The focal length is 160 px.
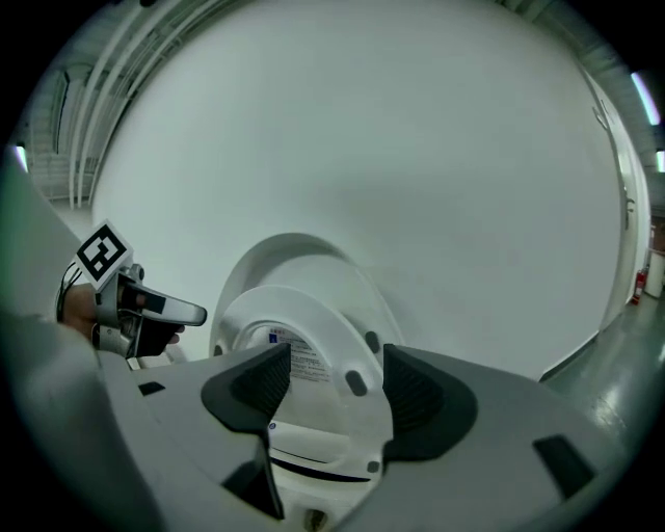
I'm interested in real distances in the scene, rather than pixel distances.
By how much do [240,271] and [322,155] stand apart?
0.924 feet

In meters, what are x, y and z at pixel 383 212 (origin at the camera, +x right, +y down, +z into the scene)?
(0.087, -0.097, 0.268)

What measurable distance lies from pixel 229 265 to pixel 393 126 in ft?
1.55

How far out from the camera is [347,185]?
0.913ft

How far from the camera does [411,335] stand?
255 millimetres

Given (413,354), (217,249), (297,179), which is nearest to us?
(413,354)

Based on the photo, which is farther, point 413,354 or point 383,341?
point 383,341

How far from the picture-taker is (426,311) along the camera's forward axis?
0.25m

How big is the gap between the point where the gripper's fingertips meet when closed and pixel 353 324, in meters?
0.17

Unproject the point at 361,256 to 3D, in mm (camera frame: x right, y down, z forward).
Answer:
(45, -17, 272)

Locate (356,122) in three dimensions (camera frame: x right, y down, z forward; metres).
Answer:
(0.044, -0.297, 0.255)

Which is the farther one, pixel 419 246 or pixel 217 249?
pixel 217 249

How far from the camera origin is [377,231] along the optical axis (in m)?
0.27

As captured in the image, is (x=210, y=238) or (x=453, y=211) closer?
(x=453, y=211)

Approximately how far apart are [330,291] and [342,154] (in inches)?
10.47

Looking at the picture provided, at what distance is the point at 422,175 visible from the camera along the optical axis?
0.817 feet

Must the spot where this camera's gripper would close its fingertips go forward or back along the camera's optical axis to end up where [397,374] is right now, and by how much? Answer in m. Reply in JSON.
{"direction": "back", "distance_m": 0.033}

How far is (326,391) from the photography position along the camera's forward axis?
0.27 m

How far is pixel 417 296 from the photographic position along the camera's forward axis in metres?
0.26

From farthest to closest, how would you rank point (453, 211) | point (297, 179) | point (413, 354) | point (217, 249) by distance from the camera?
point (217, 249), point (297, 179), point (453, 211), point (413, 354)

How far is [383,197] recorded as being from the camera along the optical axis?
0.27 meters

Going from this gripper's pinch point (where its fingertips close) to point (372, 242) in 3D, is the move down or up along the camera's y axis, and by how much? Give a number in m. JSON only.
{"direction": "up", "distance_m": 0.095}

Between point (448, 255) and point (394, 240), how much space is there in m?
0.10

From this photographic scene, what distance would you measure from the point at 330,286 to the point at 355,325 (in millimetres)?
81

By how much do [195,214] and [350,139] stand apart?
1.472 ft

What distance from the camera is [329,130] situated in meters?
0.27

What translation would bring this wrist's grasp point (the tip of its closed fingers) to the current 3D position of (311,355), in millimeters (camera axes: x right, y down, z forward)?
(-40, 123, 175)
